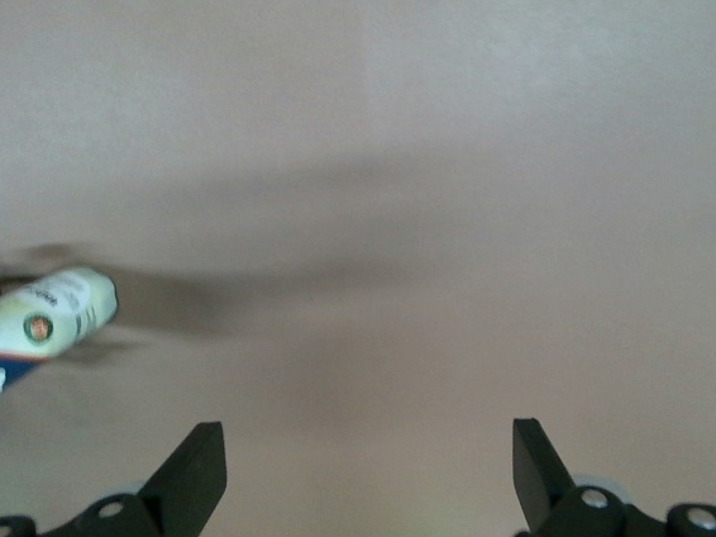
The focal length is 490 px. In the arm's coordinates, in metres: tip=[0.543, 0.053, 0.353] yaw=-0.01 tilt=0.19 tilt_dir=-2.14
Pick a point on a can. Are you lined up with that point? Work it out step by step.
Can: at (48, 314)
Spot straight below the gripper: (422, 212)
Error right in the image ~ -0.352 m
Error up in the image ~ -0.081 m
Image right, in the arm's axes = (cos(yaw), sin(yaw)) = (cos(-0.01), sin(-0.01)) = (1.000, -0.010)
Image up, in the arm's axes = (-sin(yaw), cos(yaw)) = (0.010, 1.000)
Move = error right * image right + error up * image up = -0.352 * (1.000, -0.010) + (-0.081) * (0.010, 1.000) = (-0.353, -0.077) m
Target = tip + move = (0.543, 0.053) + (-0.353, -0.077) = (0.190, -0.024) m
Length of the move = sqrt((-0.353)**2 + (-0.077)**2) = 0.361 m
Lined up (within 0.02 m)? 0.361 >= 0.02, so no
